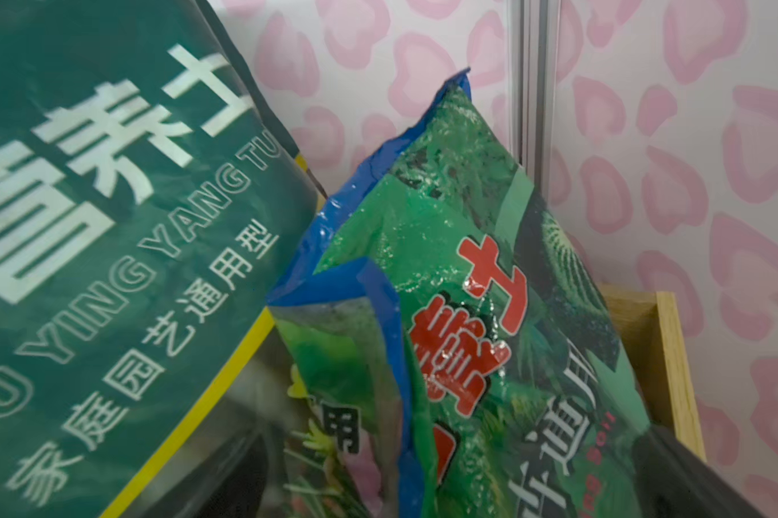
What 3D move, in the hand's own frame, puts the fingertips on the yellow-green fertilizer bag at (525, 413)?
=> 0.027 m to the right, 0.023 m down, 0.030 m forward
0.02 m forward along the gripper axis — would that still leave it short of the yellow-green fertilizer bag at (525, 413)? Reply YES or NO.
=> YES
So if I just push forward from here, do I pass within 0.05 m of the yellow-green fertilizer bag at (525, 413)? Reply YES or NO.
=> YES
